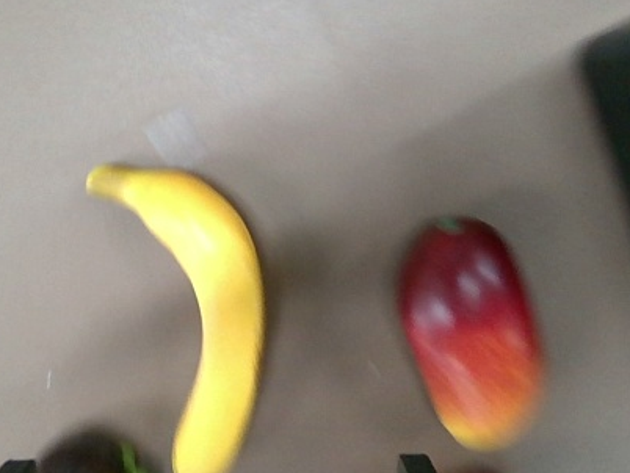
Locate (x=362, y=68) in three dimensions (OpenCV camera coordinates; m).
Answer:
(0.024, -0.085, 0.312)

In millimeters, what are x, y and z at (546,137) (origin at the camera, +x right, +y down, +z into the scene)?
(119, -52, 326)

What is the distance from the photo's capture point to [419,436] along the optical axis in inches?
14.51

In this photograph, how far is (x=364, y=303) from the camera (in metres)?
0.34

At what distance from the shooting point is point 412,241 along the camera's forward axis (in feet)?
1.11

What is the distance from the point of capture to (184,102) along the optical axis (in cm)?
31.1

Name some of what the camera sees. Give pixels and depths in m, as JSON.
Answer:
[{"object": "dark-red mango", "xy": [474, 329], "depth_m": 0.293}, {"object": "yellow banana", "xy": [217, 314], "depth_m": 0.310}]

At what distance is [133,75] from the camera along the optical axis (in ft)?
1.00

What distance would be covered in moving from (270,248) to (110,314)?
0.10 m

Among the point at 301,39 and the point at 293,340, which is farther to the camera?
the point at 293,340

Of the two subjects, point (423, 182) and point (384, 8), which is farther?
point (423, 182)

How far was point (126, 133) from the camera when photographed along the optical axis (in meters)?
0.31

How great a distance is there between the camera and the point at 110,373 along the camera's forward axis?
349 millimetres

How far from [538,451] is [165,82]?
304 millimetres

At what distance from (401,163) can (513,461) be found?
196mm

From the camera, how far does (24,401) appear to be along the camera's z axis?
0.35 meters

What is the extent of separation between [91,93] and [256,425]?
0.696 feet

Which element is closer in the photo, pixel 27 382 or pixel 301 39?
pixel 301 39
